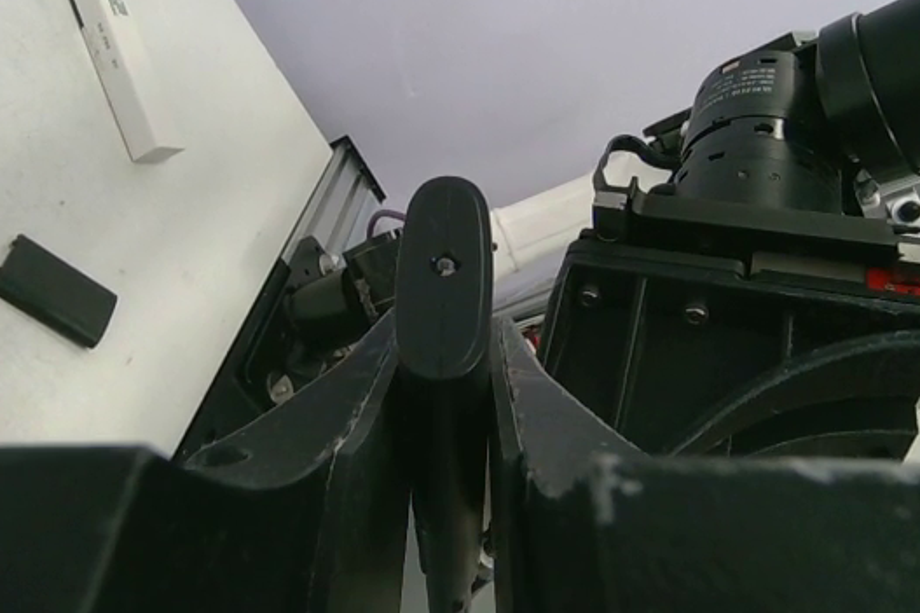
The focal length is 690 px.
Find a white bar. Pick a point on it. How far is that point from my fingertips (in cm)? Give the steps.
Where the fingertips would meet: at (451, 326), depth: about 14.9 cm
White bar: at (117, 48), depth: about 46.5 cm
Ahead = object depth - fingertip depth = 46.5 - 14.9 = 31.6 cm
Right of the fingertips: about -23.9 cm
Down from the fingertips: about -15.3 cm
Distance = sqrt(ahead^2 + right^2 + down^2) = sqrt(31.6^2 + (-23.9)^2 + (-15.3)^2) = 42.5 cm
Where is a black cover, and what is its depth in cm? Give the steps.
Pixel: (51, 289)
Edge pixels: (4, 261), (107, 323)
Apparent size = sqrt((107 - 4)^2 + (323 - 261)^2) = 120 px
True size: about 6.1 cm
Depth = focal length * true size / apparent size = 690 * 6.1 / 120 = 35.1 cm
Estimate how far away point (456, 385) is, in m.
0.090
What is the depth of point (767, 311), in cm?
17.9
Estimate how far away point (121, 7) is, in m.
0.481
